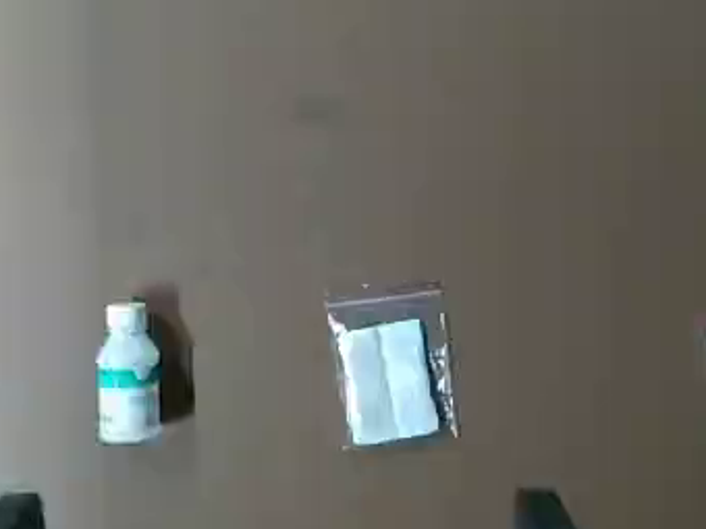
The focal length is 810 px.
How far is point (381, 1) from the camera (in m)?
0.625
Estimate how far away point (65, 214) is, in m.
0.627
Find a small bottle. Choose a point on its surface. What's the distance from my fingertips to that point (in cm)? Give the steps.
Where the fingertips would meet: pixel (286, 498), depth ≈ 15.6 cm
Small bottle: pixel (127, 357), depth ≈ 58.6 cm
Ahead = object depth - fingertip depth = 58.6 - 15.6 = 43.0 cm
Right of the fingertips ≈ -14.0 cm
Down from the fingertips ≈ 4.8 cm
Total distance = √(ahead² + right² + down²) = √(43.0² + (-14.0)² + 4.8²) = 45.5 cm
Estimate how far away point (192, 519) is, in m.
0.626
